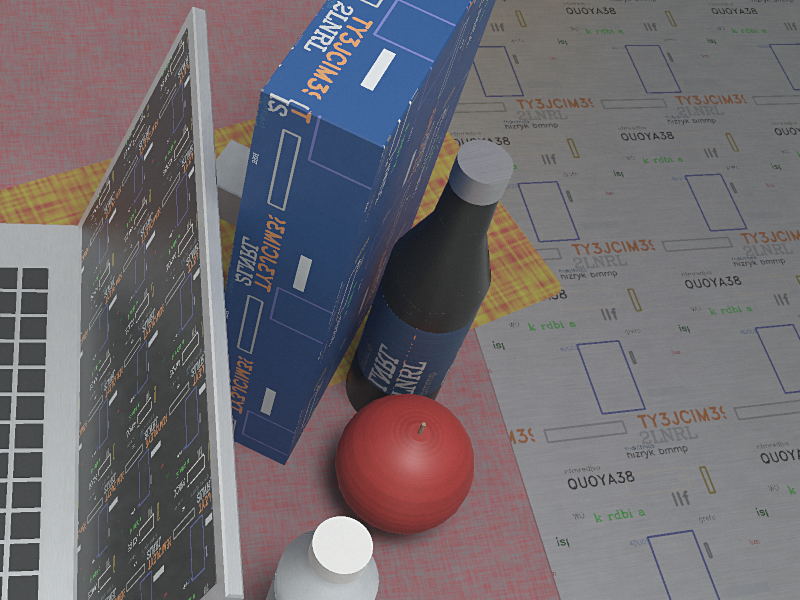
Pick the farther one: the bottle at column 432, row 285 or the box at column 334, row 195.
=> I think the bottle.
At what distance from the camera does the point at column 38, row 236 appear?
=> Looks like 0.80 m.
Quick check: how far is the box at column 334, row 195 from the bottle at column 432, row 285?
=> My estimate is 0.13 m.
So how far away from us is the point at column 265, row 469 in this picture?
=> Its depth is about 0.75 m.
The point at column 96, row 167 is it farther from camera than the point at column 364, row 54? Write 1 for yes and 0 for no.
=> 1
Relative to the camera, is the point at column 425, row 143 nearer than the point at column 521, row 380? Write 1 for yes and 0 for no.
=> 1
